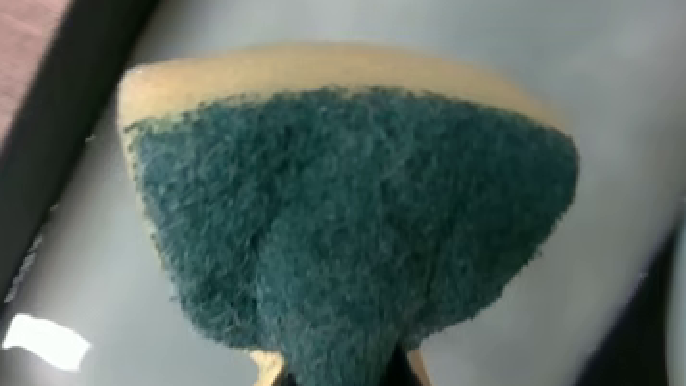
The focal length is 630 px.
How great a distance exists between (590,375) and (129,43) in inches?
6.90

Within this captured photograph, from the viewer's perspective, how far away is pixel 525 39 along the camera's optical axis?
0.602 feet

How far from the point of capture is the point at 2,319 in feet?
0.651

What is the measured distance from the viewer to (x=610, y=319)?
20.0cm

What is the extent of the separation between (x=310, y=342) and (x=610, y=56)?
14.9cm

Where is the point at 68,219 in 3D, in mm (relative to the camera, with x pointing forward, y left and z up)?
(193, 84, -8)

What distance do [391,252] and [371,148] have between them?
0.52 inches

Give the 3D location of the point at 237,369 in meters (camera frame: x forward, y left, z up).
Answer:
(0.204, 0.034, -0.057)

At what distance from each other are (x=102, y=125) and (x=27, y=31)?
0.115 feet

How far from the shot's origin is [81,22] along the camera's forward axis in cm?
14.8

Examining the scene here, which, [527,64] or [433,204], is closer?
[433,204]

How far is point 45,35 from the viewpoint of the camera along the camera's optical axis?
0.183m

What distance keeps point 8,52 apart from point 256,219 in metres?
0.149

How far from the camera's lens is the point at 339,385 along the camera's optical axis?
7.8cm

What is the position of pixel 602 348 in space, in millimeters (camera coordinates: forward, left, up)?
(201, -83, -50)

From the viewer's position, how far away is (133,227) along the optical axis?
0.194 metres

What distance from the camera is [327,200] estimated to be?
0.072 metres

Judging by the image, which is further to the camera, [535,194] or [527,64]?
[527,64]

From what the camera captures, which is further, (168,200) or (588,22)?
(588,22)

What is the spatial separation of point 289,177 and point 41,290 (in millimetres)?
157

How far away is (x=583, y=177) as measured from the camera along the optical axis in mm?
192
